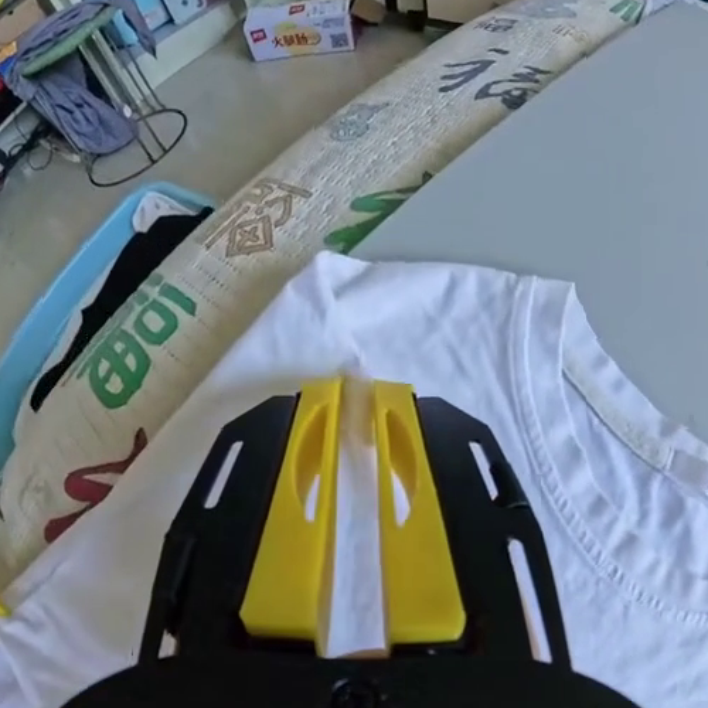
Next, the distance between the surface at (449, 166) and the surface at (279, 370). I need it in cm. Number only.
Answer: 28
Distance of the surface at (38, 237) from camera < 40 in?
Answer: no
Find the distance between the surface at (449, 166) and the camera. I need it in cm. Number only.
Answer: 40
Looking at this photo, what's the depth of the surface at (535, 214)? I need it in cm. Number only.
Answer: 36
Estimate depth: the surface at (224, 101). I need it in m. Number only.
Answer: 1.92
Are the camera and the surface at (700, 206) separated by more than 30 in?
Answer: no
